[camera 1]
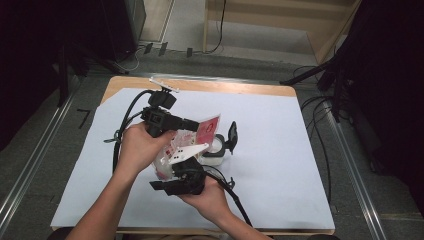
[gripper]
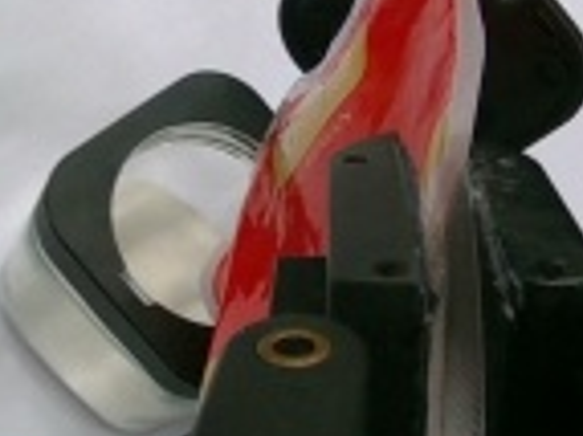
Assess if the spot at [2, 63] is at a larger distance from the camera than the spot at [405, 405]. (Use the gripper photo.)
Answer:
Yes
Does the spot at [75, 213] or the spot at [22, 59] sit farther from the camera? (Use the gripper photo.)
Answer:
The spot at [22, 59]
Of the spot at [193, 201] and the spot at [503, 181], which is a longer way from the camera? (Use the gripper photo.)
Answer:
The spot at [193, 201]
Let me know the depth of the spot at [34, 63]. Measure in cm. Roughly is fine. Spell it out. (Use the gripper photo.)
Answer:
Thirty-two centimetres
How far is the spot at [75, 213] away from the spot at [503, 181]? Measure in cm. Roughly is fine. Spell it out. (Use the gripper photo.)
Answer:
Fourteen centimetres
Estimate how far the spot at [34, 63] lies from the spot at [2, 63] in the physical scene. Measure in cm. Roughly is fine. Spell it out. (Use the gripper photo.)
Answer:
One centimetre
